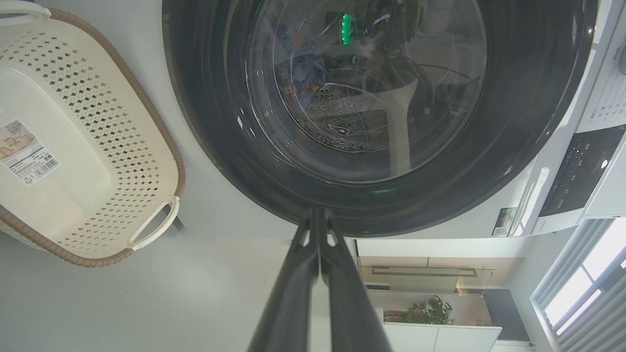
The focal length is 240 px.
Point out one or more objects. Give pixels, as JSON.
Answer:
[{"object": "clothes", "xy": [303, 73]}]

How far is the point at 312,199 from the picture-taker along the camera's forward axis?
1.355 feet
